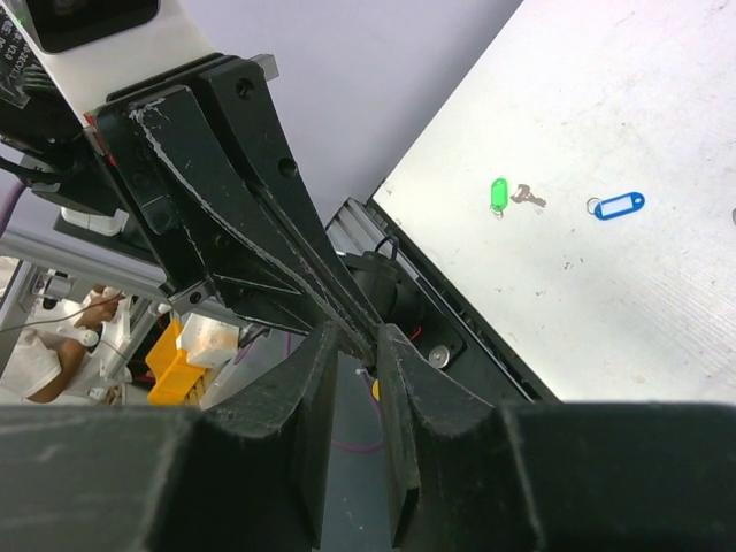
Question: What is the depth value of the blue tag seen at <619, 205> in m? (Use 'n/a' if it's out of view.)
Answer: About 0.477 m.

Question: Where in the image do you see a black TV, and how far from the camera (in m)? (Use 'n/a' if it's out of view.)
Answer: n/a

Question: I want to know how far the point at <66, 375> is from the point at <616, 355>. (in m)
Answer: About 1.429 m.

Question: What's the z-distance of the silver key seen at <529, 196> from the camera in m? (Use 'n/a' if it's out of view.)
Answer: About 0.562 m.

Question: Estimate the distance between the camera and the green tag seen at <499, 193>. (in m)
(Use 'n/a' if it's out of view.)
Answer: About 0.595 m.

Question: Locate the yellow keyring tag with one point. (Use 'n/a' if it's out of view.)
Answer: n/a

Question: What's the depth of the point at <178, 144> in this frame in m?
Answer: About 0.155 m.

